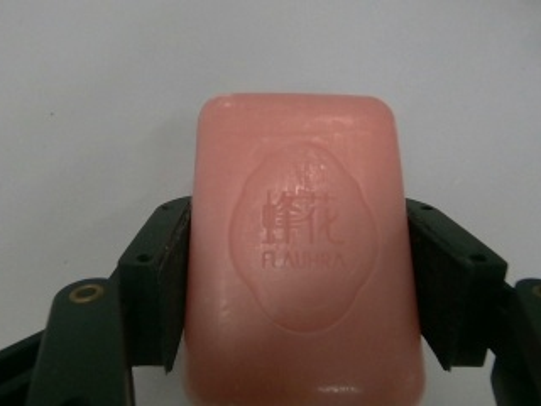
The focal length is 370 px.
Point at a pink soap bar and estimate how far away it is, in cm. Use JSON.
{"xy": [301, 334], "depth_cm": 7.2}
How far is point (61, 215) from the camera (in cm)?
11.7
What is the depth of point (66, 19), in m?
0.140
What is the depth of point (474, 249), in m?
0.071
